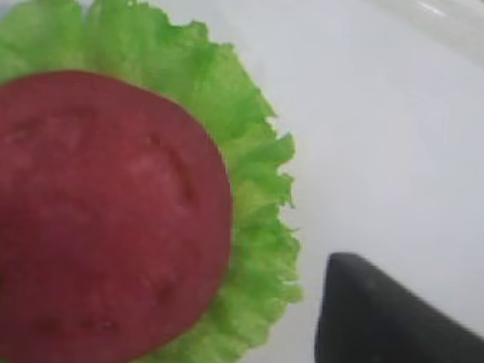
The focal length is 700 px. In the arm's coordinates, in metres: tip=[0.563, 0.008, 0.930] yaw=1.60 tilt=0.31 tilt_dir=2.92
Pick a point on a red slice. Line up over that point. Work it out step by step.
Red slice: pixel (74, 196)
Spot straight below the gripper: (121, 246)
Gap right in the image ≈ -0.012 m
Gap up in the image ≈ 0.012 m
Image right, in the arm's axes = (cos(yaw), sin(yaw)) = (cos(1.60), sin(1.60)) = (-0.029, 1.000)
Image up, in the arm's axes = (-sin(yaw), cos(yaw)) = (-1.000, -0.029)
Move = gap right × image right + gap up × image up = -0.012 × (-0.029, 1.000) + 0.012 × (-1.000, -0.029) = (-0.012, -0.012) m
Goal = tip + move = (0.563, 0.008) + (-0.012, -0.012) = (0.551, -0.004) m
Distance to move = √((-0.012)² + (-0.012)²) = 0.017 m
Already lined up (within 0.02 m)? 0.017 < 0.02, so yes
